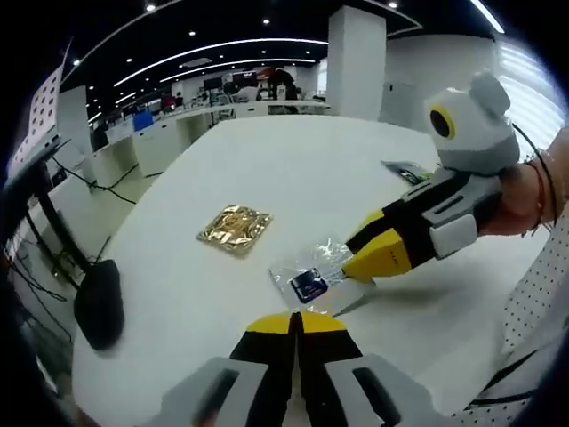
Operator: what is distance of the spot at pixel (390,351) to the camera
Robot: 9.3 cm
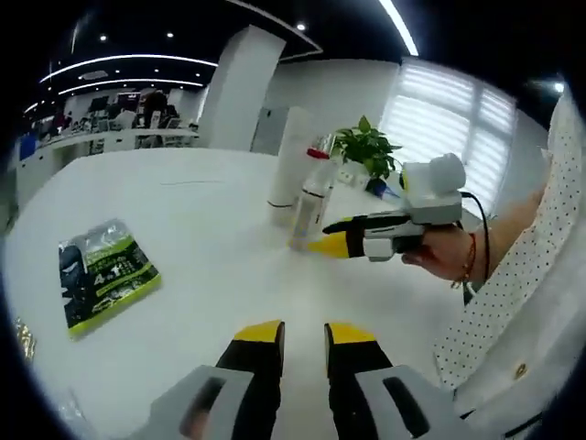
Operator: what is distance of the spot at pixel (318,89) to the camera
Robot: 245.0 cm
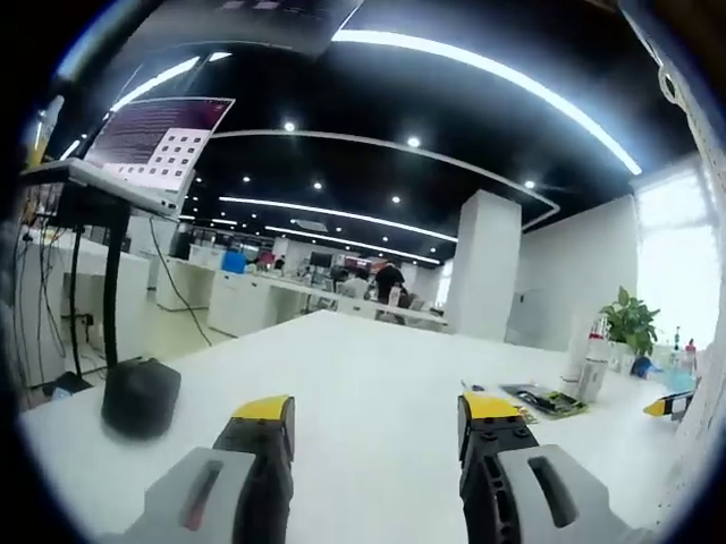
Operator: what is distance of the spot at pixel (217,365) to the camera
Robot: 22.6 cm
